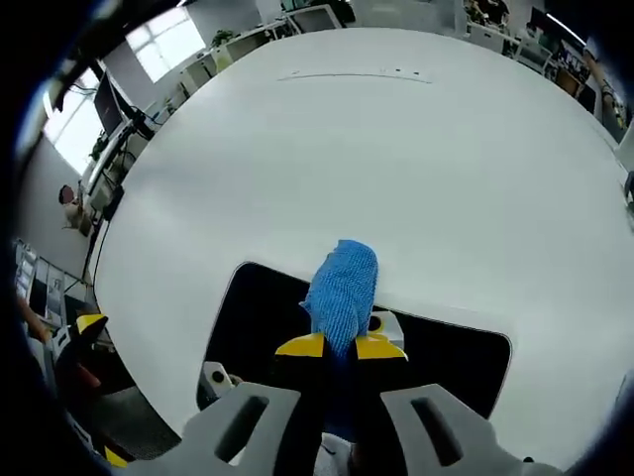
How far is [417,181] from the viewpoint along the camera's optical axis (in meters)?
0.16

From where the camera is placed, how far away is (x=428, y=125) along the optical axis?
19.0 cm

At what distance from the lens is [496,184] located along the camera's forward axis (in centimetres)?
14.8

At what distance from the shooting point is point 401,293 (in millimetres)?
132

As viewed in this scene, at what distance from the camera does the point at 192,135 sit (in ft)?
0.97

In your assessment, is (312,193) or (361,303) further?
(312,193)

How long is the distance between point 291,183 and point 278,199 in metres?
0.02

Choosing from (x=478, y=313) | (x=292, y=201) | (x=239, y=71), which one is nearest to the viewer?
(x=478, y=313)

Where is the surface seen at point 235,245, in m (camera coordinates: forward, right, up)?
(0.174, -0.082, -0.004)

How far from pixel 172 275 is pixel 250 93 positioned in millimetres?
349

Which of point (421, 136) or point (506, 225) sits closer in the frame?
point (506, 225)

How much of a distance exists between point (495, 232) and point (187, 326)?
286mm

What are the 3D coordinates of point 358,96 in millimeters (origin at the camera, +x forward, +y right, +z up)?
(232, 42, 197)

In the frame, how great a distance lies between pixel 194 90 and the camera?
256.0cm

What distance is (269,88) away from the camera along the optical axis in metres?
0.30

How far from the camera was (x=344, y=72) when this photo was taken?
0.27 metres

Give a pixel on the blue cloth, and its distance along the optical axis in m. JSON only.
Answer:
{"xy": [343, 283], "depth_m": 0.106}

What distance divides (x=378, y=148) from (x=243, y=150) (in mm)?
162
